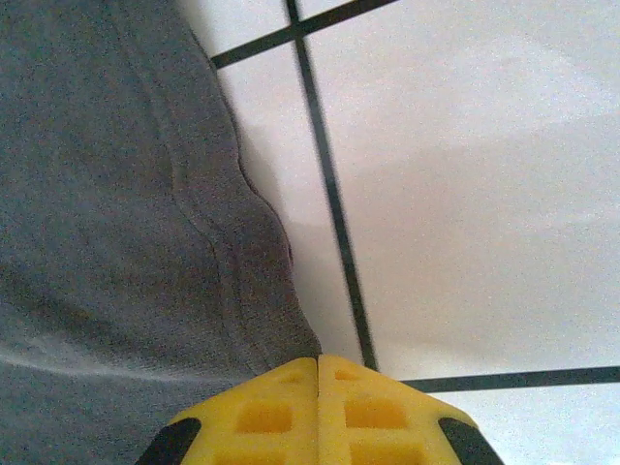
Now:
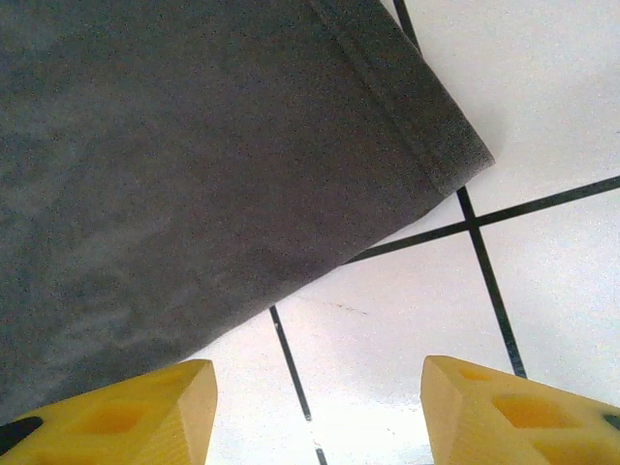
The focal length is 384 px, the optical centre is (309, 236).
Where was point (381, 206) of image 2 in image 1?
out of view
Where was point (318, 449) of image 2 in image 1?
out of view
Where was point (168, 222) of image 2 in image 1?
out of view
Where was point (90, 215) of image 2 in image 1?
out of view
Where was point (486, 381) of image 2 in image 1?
on the gripper
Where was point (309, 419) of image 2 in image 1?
out of view
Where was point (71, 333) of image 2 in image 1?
out of view
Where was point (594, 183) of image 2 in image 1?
out of view
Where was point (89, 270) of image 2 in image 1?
out of view
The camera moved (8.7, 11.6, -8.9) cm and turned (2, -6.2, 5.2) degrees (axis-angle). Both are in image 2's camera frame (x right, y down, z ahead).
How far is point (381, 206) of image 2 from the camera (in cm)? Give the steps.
In image 1: out of view, so can't triangulate
Depth ≈ 16.2 cm
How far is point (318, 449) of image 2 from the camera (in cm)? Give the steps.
In image 1: out of view, so can't triangulate
Depth ≈ 19.1 cm
